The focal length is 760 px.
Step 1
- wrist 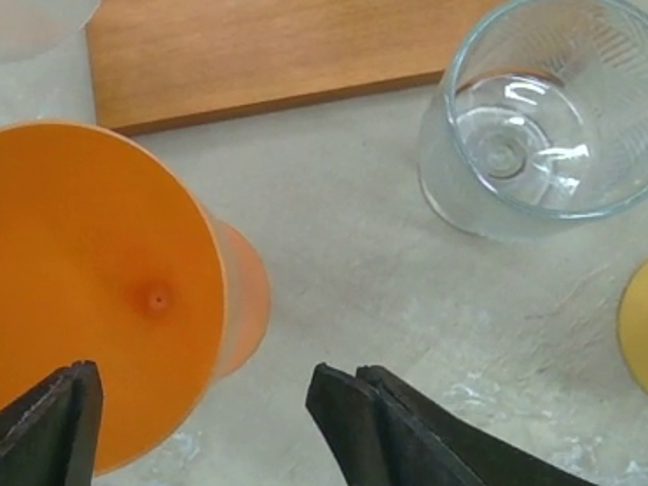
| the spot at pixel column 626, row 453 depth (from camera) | 0.32m. |
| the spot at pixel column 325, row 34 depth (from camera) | 0.32m. |
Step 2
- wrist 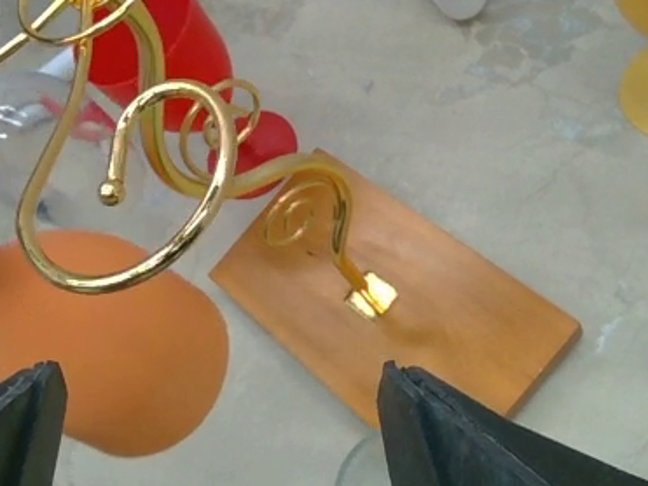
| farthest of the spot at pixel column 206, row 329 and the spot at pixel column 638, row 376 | The spot at pixel column 638, row 376. |
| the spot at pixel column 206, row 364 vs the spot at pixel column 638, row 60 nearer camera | The spot at pixel column 206, row 364. |
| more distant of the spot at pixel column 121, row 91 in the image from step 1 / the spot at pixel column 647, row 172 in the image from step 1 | The spot at pixel column 121, row 91 in the image from step 1. |
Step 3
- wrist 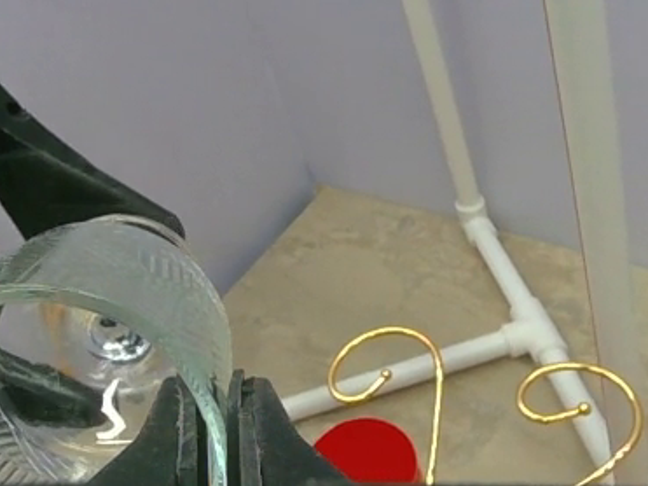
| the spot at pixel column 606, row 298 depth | 0.47m. |
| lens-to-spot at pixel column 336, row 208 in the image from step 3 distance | 1.04m. |
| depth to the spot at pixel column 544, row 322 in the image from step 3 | 0.77m. |
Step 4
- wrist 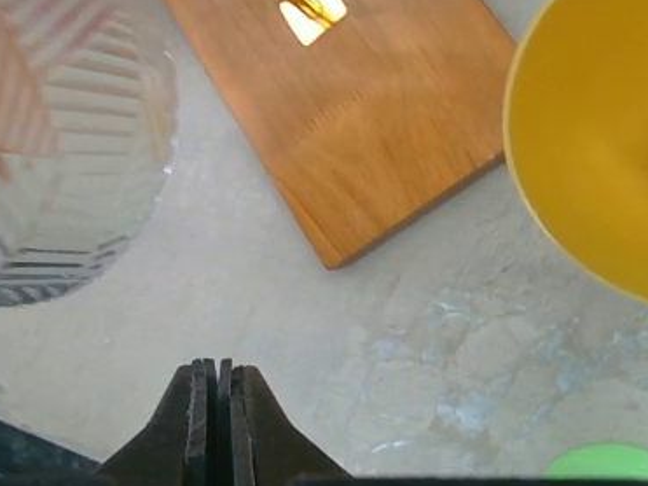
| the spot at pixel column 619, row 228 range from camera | 0.21m. |
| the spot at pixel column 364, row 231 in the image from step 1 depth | 0.33m. |
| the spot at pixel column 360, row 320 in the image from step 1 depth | 0.33m. |
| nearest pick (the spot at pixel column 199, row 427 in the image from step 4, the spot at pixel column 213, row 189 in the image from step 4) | The spot at pixel column 199, row 427 in the image from step 4. |
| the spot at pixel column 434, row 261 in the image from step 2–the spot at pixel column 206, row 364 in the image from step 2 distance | 0.21m. |
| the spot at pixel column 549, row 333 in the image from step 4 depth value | 0.33m. |
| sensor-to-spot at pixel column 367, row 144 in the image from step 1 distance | 0.33m. |
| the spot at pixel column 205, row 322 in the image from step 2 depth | 0.31m. |
